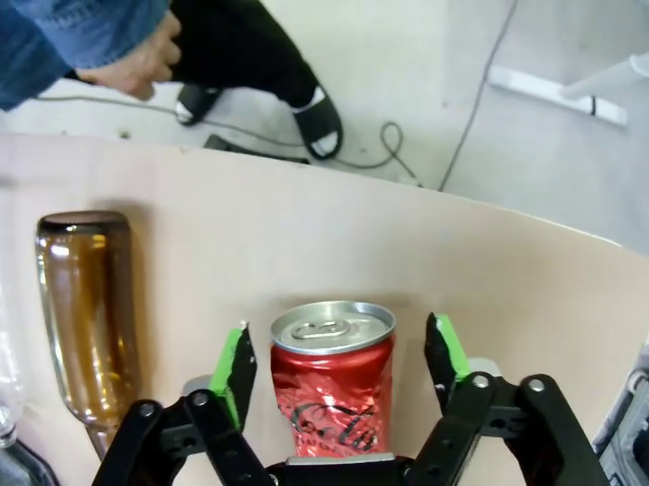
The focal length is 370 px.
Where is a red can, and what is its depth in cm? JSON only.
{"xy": [332, 385], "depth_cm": 13.5}
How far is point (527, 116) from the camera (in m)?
0.764
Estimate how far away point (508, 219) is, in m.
0.144
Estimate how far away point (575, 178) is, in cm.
75.7
